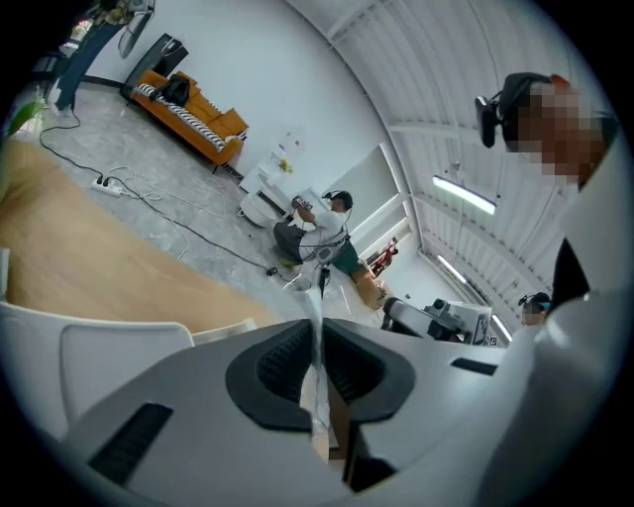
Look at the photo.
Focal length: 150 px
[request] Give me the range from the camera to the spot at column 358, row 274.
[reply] 388.5 cm
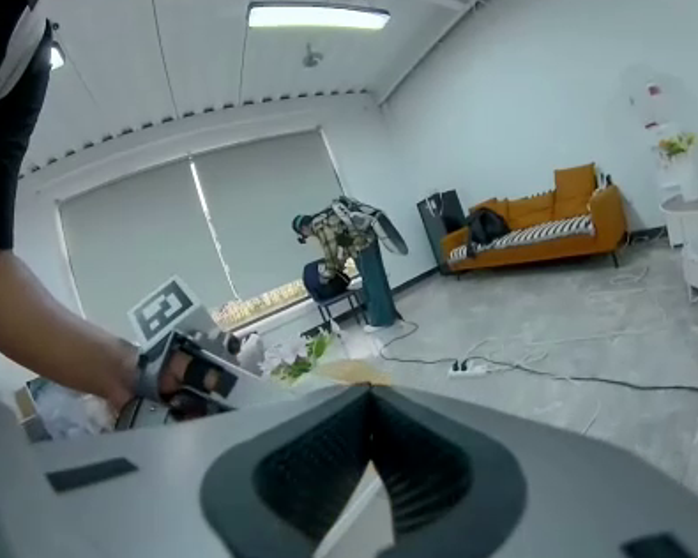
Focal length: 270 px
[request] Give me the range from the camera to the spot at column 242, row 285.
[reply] 297.8 cm
